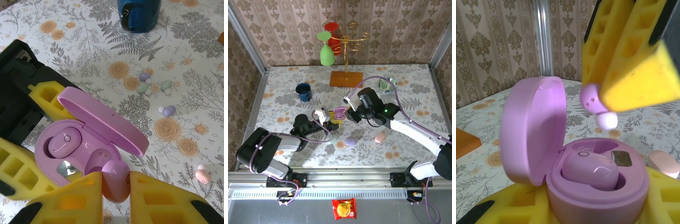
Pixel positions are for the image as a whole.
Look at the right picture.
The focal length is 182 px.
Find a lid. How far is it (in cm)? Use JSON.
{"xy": [531, 130], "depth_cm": 7.1}
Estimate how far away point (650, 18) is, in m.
0.076
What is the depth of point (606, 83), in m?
0.087
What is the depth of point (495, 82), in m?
0.631
